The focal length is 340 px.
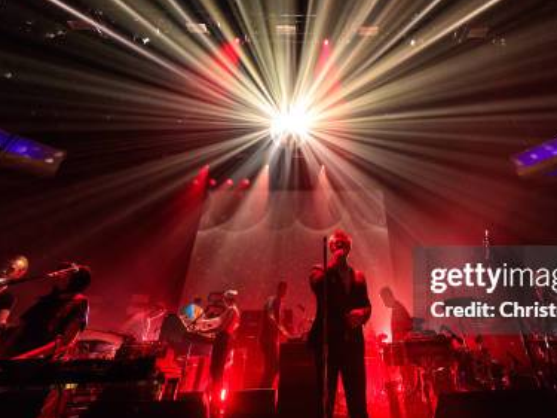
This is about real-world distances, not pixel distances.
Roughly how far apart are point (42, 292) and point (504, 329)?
33.5 ft

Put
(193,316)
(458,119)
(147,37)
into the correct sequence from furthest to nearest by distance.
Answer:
(193,316) → (458,119) → (147,37)

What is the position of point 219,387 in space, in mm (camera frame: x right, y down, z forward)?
(-765, 2452, 4872)

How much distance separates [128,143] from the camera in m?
8.68

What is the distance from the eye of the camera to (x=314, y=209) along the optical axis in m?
9.42

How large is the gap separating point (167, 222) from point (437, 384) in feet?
25.0

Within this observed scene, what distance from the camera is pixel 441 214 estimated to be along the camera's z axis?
8496 mm

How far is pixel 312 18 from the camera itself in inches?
187

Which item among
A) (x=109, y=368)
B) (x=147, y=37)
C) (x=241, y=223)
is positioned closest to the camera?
(x=109, y=368)

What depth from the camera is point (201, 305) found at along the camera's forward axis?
8.37 meters

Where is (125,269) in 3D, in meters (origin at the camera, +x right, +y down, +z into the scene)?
(-3.72, 1.54, 9.34)

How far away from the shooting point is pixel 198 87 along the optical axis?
6580 mm

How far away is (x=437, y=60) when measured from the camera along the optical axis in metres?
5.16

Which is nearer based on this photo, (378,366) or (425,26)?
(425,26)

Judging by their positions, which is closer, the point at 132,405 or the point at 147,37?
the point at 132,405

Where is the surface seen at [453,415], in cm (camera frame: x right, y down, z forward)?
(101, 119, 182)

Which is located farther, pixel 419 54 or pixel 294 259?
pixel 294 259

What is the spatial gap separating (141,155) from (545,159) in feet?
30.4

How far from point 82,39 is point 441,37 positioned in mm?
5187

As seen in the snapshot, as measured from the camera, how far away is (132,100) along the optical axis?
7.10 metres

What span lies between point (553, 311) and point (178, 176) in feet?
29.8

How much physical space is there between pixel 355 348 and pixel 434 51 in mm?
4605

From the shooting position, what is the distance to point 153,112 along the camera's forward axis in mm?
7546
